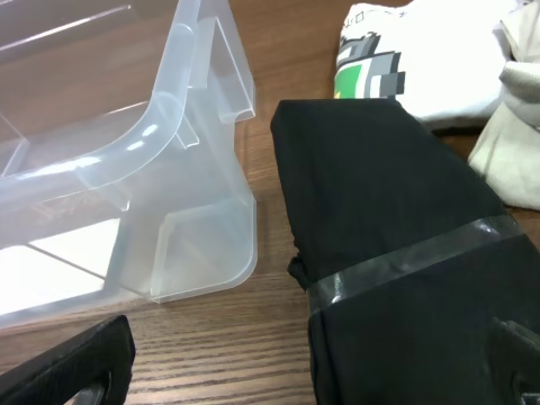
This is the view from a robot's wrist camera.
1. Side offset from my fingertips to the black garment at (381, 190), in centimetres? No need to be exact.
3 cm right
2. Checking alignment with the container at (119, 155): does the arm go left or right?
left
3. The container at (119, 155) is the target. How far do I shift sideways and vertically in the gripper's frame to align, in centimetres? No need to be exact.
8 cm left, 3 cm up
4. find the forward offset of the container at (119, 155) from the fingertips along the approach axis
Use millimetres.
roughly 64 mm
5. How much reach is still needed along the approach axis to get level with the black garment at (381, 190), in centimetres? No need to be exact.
roughly 10 cm
